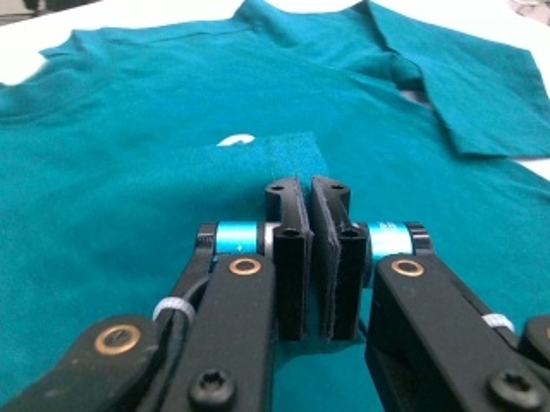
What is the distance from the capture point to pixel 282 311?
0.089 meters

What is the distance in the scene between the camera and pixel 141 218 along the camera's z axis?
0.558ft

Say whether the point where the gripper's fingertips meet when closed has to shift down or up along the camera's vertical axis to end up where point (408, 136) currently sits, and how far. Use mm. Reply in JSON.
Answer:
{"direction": "up", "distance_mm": 53}

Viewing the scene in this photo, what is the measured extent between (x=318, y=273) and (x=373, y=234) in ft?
0.055

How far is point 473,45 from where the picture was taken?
0.316 m

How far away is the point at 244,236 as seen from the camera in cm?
9.3

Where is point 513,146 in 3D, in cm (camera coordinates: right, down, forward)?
(15.8, -3.9, 24.7)

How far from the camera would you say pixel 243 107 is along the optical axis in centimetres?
24.7

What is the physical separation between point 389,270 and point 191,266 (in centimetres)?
4.2

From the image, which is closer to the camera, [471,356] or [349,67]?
[471,356]

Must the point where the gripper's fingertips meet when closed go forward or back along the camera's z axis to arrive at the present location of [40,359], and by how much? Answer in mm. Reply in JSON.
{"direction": "forward", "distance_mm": 19}

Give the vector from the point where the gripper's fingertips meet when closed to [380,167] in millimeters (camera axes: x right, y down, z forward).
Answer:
(55, -31, 110)

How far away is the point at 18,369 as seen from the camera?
0.130m

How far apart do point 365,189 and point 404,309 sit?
0.155m

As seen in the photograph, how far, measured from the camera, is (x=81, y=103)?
0.228 metres

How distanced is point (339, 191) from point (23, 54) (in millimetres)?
284

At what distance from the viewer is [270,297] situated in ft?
0.215

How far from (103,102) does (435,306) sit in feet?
0.761

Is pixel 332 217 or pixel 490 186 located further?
pixel 490 186

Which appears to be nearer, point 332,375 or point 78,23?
point 332,375

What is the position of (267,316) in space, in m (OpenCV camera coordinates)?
(-0.001, 0.018, 0.061)

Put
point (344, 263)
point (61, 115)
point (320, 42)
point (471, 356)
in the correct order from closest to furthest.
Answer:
point (471, 356) < point (344, 263) < point (61, 115) < point (320, 42)

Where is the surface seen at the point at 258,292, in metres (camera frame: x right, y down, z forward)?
(-0.003, 0.015, 0.067)

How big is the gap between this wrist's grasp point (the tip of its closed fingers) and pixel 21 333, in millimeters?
113

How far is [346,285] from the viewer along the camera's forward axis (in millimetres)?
86

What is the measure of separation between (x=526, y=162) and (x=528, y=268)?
9.3 centimetres

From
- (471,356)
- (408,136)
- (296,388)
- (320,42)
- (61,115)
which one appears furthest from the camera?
(320,42)
